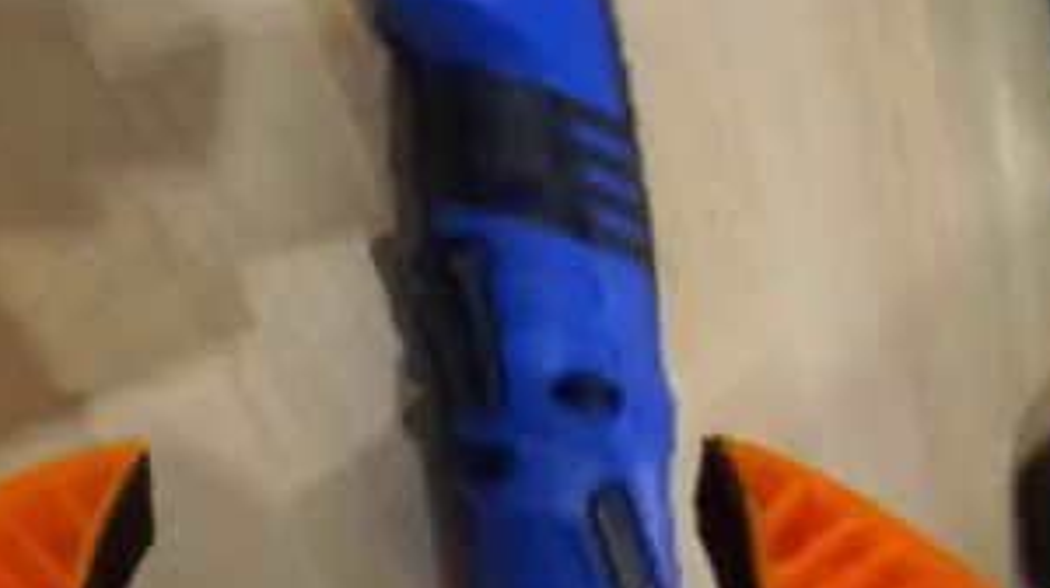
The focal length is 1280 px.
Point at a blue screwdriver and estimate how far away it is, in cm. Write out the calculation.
Location: (526, 239)
Edges: (436, 403), (662, 374)
Apparent span = √((662 - 436)² + (403 - 374)²) = 228 px
Real span ≈ 4.6 cm
Distance from the camera = focal length × real span / apparent span = 1280 × 4.6 / 228 = 25.8 cm
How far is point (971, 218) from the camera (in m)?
0.366
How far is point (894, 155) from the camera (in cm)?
34.0
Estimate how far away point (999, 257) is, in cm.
38.0
